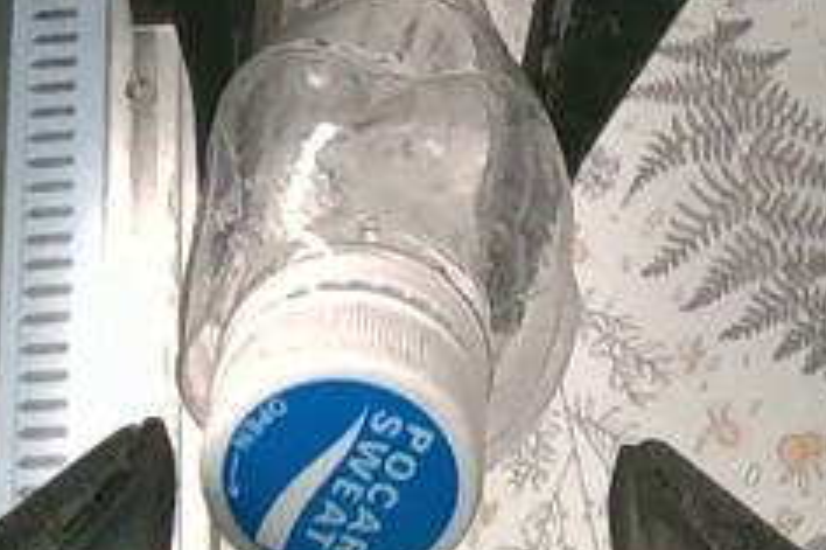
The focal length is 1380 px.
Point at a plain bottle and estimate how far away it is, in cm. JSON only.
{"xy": [379, 306], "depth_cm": 14.5}
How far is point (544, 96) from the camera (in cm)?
21.0
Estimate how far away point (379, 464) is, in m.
0.138
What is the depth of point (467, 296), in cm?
16.2
